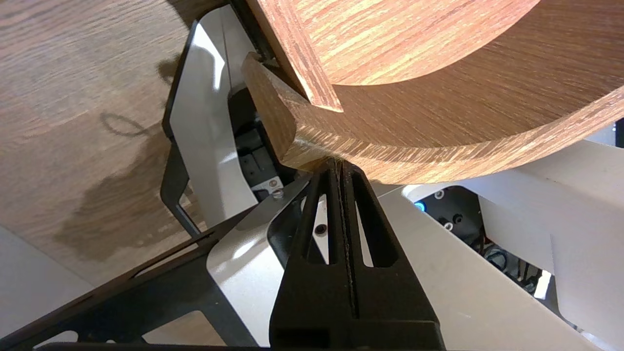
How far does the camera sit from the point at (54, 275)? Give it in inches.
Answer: about 30.0 inches
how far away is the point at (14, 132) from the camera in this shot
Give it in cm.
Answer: about 62.1 centimetres
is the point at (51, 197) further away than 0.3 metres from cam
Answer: yes
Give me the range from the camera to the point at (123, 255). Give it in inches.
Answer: about 32.7 inches
